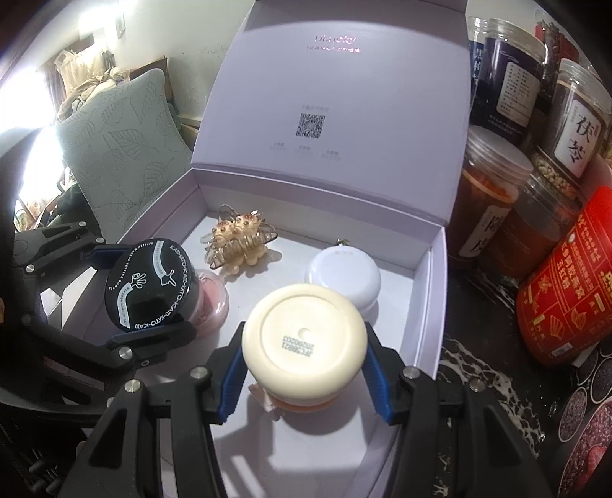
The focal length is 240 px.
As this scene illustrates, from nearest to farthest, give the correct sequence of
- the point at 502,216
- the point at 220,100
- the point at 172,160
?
1. the point at 502,216
2. the point at 220,100
3. the point at 172,160

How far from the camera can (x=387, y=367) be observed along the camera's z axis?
8.0 cm

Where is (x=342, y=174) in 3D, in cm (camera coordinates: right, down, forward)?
(2.6, -6.2, 15.1)

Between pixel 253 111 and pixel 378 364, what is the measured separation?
0.19m

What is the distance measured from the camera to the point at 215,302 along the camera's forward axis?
161mm

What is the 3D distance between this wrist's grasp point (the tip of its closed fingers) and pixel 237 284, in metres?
0.08

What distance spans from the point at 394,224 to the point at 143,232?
0.20 m

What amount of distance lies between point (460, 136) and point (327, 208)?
0.372 ft

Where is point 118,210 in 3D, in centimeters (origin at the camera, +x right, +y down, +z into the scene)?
(-58.4, -17.2, 55.7)

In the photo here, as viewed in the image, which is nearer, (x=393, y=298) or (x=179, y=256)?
(x=179, y=256)

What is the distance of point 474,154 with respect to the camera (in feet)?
0.38

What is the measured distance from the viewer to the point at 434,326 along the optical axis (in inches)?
4.20

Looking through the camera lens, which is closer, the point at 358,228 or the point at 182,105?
the point at 358,228

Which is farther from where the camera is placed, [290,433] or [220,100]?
[220,100]

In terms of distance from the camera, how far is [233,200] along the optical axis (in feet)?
0.67

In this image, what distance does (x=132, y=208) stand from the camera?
0.59 m

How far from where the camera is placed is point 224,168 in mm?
179

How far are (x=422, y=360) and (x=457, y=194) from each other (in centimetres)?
11.6

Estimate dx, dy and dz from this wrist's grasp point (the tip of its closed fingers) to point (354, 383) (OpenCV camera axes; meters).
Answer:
(0.032, 0.040, 0.007)

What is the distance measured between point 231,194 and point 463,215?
7.61 inches

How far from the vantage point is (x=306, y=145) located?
6.05 inches

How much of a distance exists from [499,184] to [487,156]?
2.1 cm

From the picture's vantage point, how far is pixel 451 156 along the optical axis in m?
0.12

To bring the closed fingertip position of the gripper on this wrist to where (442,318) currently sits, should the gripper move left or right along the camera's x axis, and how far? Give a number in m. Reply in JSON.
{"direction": "right", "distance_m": 0.069}

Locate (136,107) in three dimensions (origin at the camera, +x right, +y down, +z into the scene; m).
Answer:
(-0.553, -0.522, 0.493)

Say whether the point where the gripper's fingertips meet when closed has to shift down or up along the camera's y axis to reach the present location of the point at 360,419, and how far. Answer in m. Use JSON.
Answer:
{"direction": "down", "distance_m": 0.060}

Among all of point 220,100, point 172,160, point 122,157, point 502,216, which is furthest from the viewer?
point 172,160
